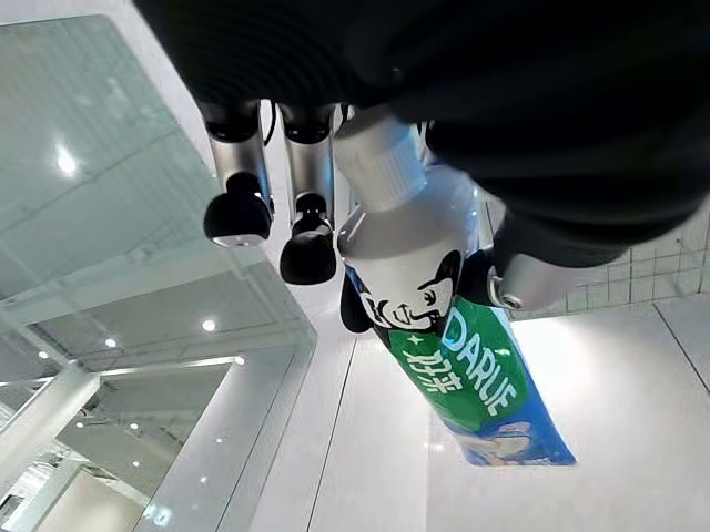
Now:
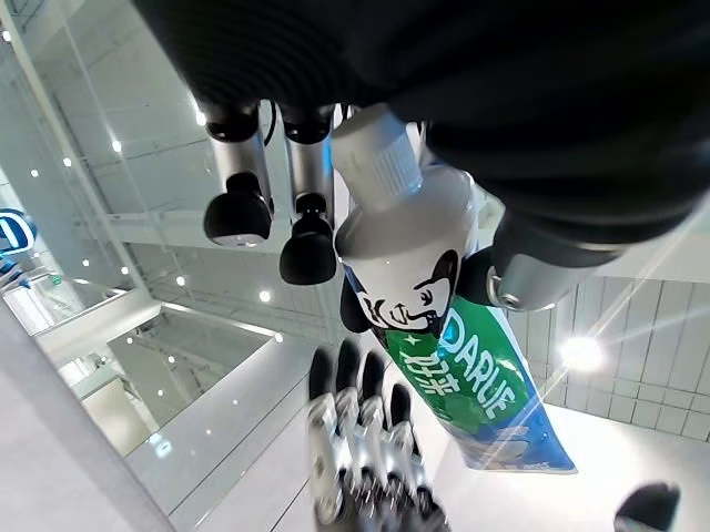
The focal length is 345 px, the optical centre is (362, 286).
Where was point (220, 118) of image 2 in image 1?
on the gripper
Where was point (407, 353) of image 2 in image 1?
on the gripper
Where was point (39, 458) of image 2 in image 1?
out of view
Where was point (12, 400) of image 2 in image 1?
out of view
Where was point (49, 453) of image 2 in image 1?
out of view
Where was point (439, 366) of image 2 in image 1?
moved
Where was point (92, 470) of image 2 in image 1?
out of view
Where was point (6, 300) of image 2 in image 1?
out of view
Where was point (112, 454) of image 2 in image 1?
out of view
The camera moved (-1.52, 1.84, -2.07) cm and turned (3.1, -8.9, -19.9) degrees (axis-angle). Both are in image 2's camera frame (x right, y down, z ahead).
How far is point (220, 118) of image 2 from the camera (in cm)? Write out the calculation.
Same point in image 1: it moves with the camera, so can't triangulate
Depth by eye ≈ 10.7 cm
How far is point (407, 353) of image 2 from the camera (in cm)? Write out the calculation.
Same point in image 1: it moves with the camera, so can't triangulate
Depth by eye ≈ 15.0 cm
